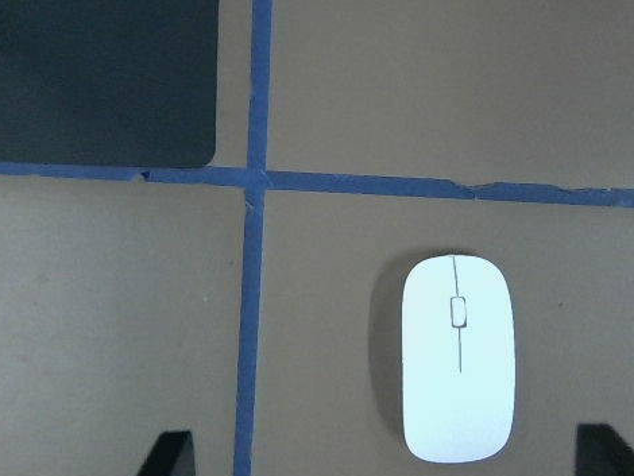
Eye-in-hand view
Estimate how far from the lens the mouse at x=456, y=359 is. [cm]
32.7 centimeters
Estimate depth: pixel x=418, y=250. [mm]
332 millimeters
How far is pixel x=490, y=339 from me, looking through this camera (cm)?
32.4 centimeters
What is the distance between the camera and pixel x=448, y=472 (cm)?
35.2 centimeters
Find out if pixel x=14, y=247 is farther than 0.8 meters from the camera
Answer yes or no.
no
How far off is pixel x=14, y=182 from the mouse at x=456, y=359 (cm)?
24.9 centimeters
